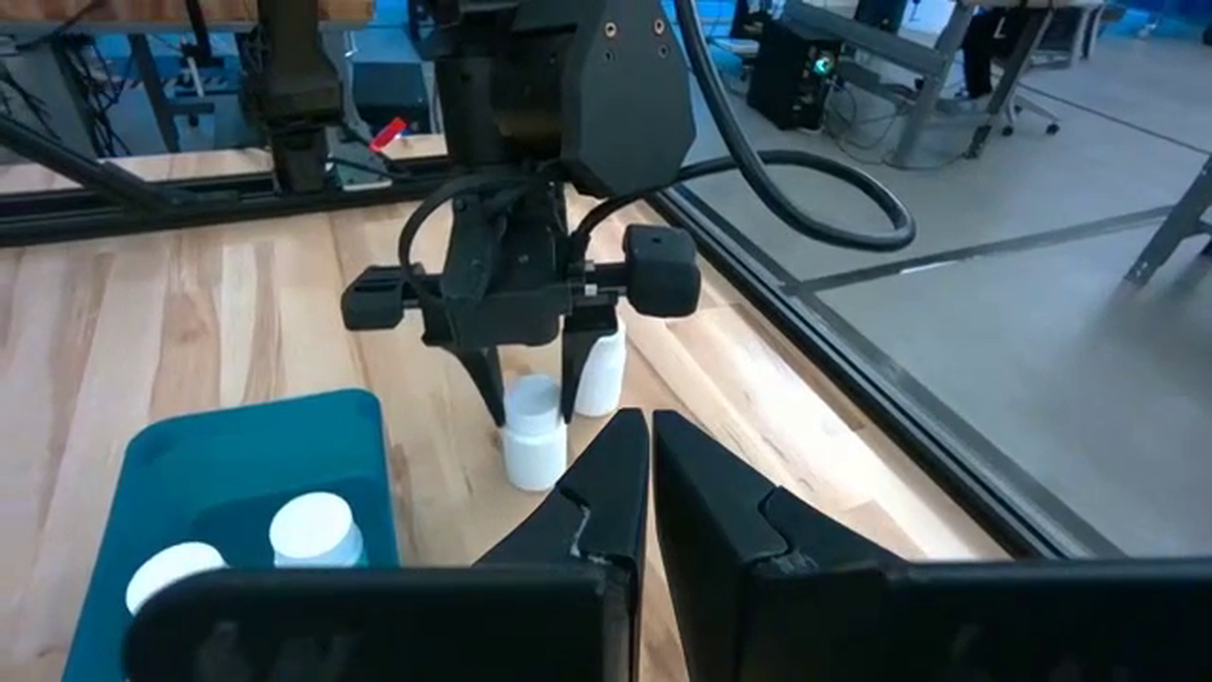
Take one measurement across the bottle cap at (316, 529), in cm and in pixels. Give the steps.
Real size ~ 3.8 cm
Edges: (269, 529), (356, 529)
Size in the image = 356 - 269 = 87 px
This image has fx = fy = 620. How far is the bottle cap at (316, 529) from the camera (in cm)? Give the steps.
Depth = focal length * real size / size in the image = 620 * 3.8 / 87 = 27.1 cm
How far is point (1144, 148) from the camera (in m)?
3.801
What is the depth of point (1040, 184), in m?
3.199
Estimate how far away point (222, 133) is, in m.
2.481
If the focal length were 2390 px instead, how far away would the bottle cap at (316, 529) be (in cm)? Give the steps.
Depth = focal length * real size / size in the image = 2390 * 3.8 / 87 = 104.4 cm
